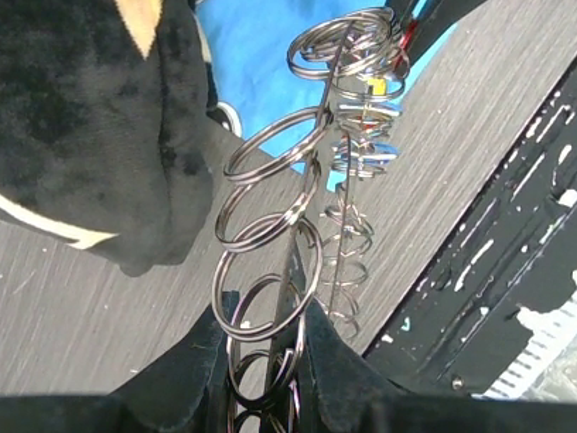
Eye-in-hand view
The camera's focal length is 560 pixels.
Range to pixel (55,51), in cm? Somewhere near 26.5 cm.
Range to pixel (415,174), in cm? Somewhere near 42.3 cm.
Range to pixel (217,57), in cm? Somewhere near 40.9 cm.
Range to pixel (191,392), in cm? Somewhere near 7.9 cm.
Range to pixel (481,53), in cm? Somewhere near 39.1 cm.
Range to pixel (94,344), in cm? Somewhere near 50.9 cm.
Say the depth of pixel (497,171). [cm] 41.6 cm from the camera.
